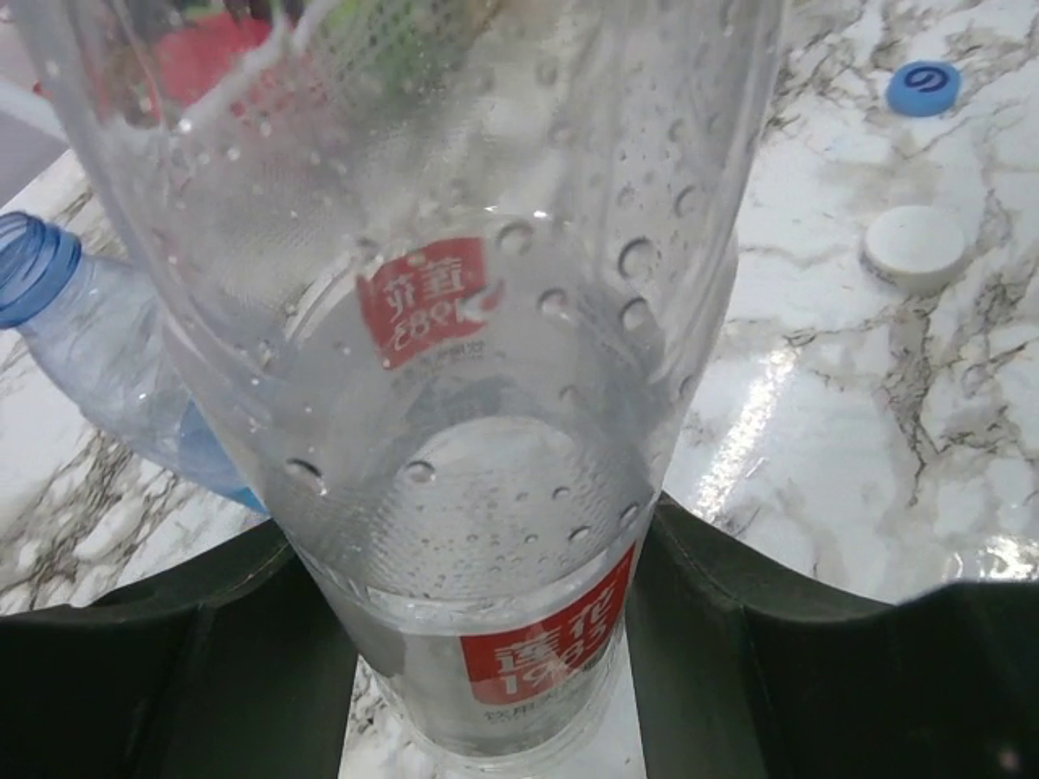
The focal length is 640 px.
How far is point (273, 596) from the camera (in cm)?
8.4
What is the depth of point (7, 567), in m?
0.320
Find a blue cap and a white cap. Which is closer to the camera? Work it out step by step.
Blue cap: at (926, 88), depth: about 30.9 cm
White cap: at (914, 242), depth: about 26.8 cm
Comparison: 26.8 < 30.9
Closer: white cap
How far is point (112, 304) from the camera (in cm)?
17.8
